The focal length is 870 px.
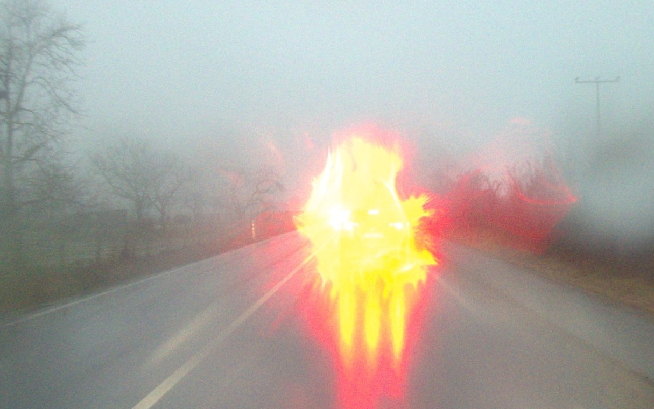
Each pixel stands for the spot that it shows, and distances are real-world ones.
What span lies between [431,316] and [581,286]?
29.7 ft

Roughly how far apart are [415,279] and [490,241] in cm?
2064

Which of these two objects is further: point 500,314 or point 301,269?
point 301,269

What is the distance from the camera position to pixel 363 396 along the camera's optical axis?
283 inches

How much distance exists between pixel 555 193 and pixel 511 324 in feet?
57.9

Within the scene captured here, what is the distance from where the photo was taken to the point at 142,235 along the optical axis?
113 ft

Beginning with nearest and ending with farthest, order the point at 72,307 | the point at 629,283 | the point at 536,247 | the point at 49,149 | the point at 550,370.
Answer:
the point at 550,370, the point at 72,307, the point at 629,283, the point at 536,247, the point at 49,149

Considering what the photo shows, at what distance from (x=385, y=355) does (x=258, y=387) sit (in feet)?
46.5

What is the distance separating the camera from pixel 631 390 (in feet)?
26.0

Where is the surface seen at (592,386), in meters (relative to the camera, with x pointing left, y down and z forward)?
(-2.40, 1.57, 7.72)

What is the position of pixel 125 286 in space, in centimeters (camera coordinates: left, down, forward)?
(433, 169, 1908)

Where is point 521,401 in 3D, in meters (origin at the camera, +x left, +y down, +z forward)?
(-1.58, 1.53, 6.99)

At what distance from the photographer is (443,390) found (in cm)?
740

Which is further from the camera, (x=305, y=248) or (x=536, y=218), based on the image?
(x=536, y=218)

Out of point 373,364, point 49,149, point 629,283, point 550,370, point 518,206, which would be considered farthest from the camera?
point 518,206

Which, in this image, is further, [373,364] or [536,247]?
[536,247]

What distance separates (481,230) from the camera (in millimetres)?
48289

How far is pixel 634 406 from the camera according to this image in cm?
710

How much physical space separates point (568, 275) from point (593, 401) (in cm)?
1595

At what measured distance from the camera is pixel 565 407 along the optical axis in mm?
7019

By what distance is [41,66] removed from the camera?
37706 millimetres

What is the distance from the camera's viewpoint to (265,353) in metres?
9.41

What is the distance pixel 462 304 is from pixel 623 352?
195 inches
